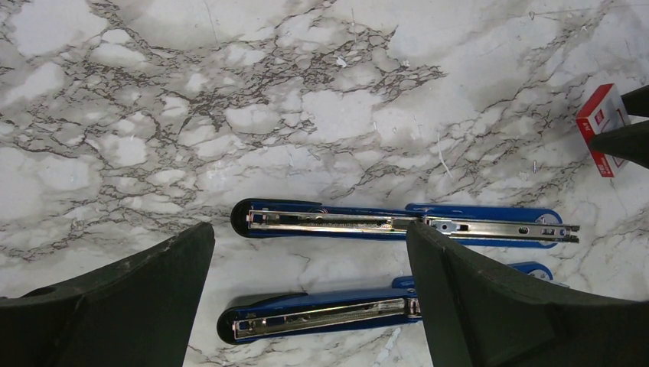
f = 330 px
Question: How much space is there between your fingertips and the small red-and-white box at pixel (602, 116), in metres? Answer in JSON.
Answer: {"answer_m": 0.258}

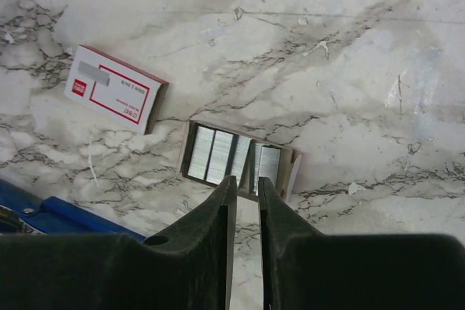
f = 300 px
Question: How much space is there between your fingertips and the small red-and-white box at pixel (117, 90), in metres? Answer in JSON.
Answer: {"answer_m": 0.122}

